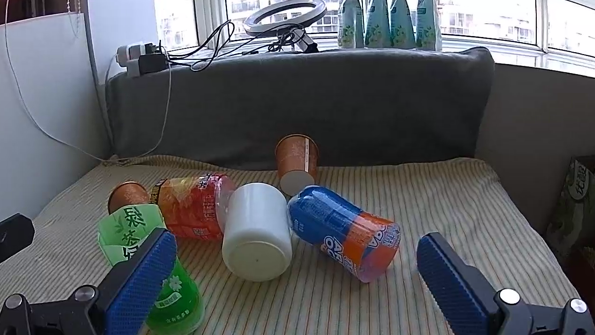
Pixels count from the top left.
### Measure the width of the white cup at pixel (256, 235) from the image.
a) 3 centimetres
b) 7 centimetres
b)

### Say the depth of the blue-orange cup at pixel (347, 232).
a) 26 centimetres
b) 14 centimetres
a)

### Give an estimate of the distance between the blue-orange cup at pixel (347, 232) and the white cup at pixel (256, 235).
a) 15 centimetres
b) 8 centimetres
b)

